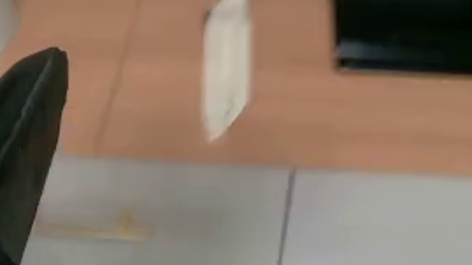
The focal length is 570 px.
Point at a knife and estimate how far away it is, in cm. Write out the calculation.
Pixel: (228, 32)
Edges: (204, 36), (251, 37)
Size in the image = √((251 − 204)² + (37 − 36)²) = 47 px
Actual size ≈ 4.5 cm
Depth = focal length × actual size / size in the image = 570 × 4.5 / 47 = 54.6 cm
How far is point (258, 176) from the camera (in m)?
0.520
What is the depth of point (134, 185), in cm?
54.1
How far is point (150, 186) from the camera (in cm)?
54.4
